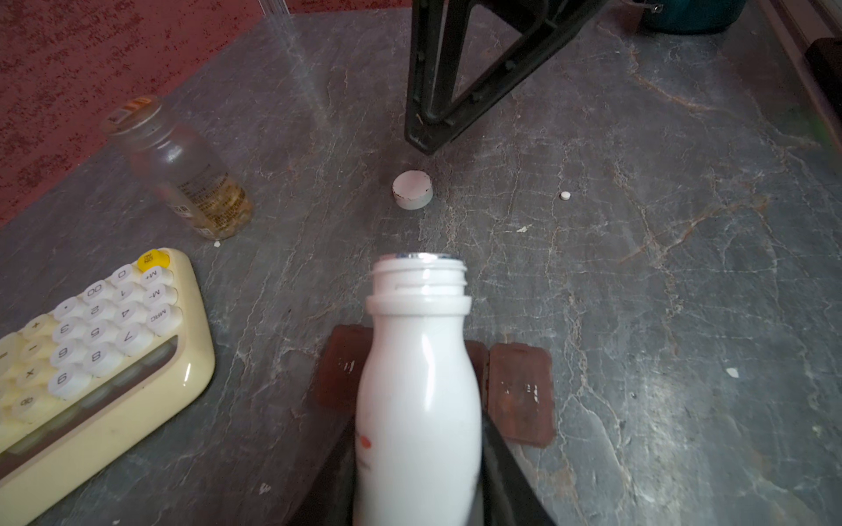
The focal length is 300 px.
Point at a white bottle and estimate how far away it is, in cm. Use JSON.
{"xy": [419, 410], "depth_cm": 6.7}
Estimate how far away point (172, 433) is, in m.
0.172
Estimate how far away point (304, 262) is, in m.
0.225
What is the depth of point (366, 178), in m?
0.266
